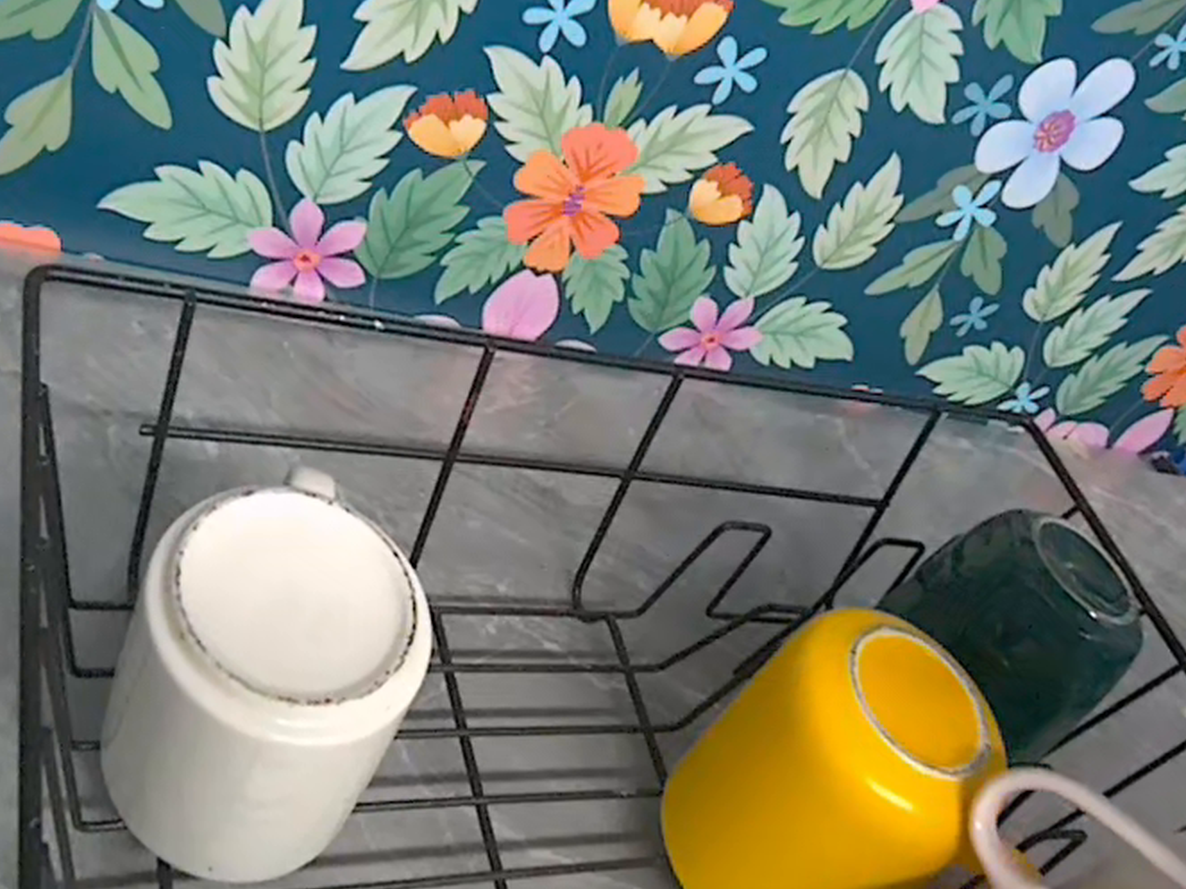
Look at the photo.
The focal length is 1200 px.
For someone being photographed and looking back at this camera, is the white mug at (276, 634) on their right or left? right
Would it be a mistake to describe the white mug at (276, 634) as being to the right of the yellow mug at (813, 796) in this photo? yes
